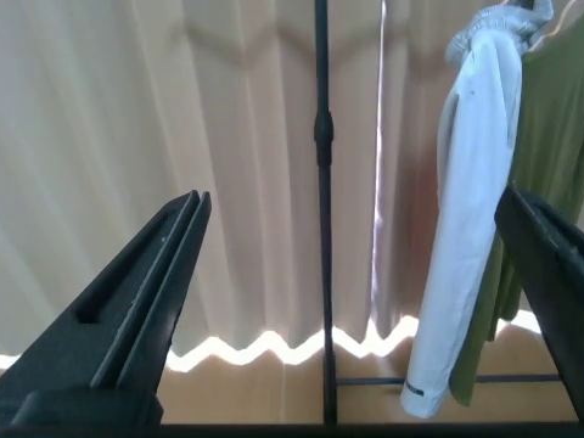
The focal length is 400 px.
Which is more close to camera, the surface at (264, 151) or the surface at (301, 411)?
The surface at (264, 151)

Are the camera and the surface at (341, 341) more than 90cm apart?
Yes

Camera-to-surface at (48, 61) range?
78.7cm

Tell me how far into the scene the surface at (96, 264) sits, measured from the camera.
105.7cm

Please report the distance between the lens and the surface at (389, 187).
89.5cm

